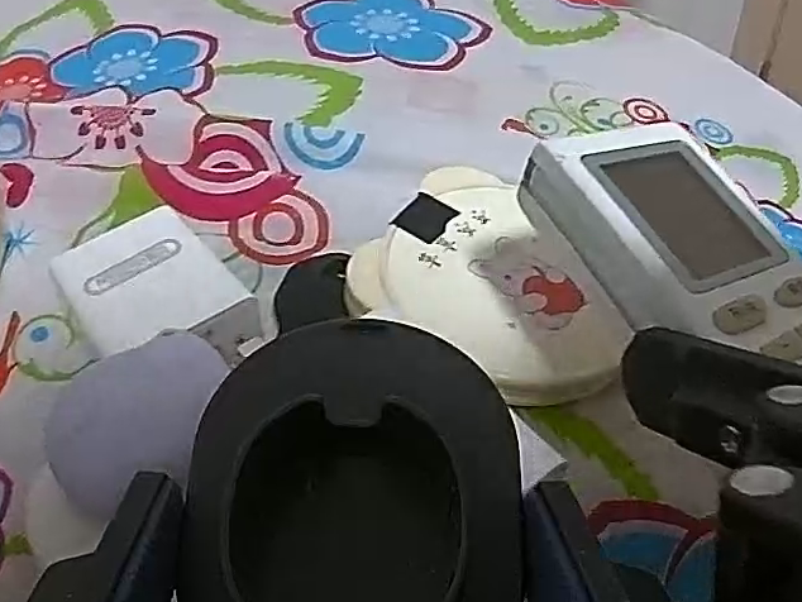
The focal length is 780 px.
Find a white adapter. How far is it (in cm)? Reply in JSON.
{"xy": [135, 282], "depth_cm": 18.5}
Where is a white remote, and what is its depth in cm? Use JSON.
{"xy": [655, 220], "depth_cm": 14.6}
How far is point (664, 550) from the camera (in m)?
0.16
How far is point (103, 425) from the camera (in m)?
0.15
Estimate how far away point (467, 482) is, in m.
0.11
